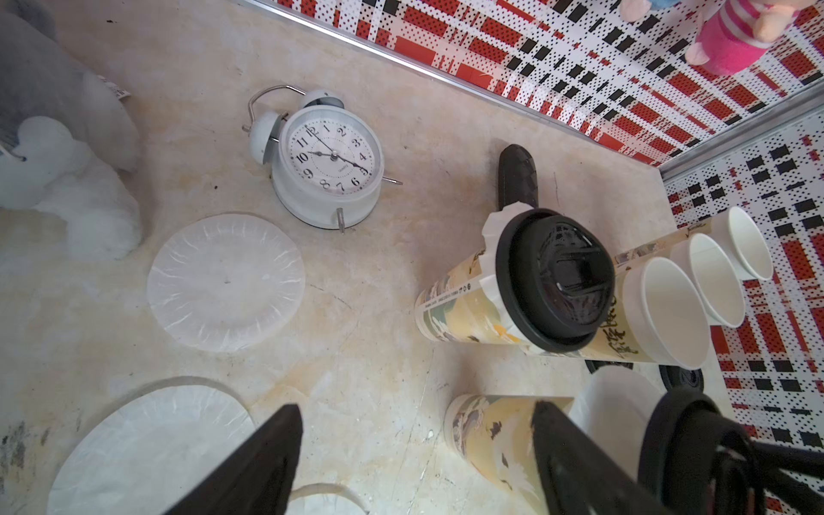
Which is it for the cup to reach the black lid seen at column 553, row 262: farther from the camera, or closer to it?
Closer
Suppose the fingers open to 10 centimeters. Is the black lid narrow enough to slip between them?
Yes
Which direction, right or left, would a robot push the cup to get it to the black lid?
Left
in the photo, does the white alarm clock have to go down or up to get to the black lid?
Down
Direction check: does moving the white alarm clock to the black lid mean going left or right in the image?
Right
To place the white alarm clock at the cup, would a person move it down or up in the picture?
Down
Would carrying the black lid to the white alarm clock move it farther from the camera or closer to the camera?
Farther
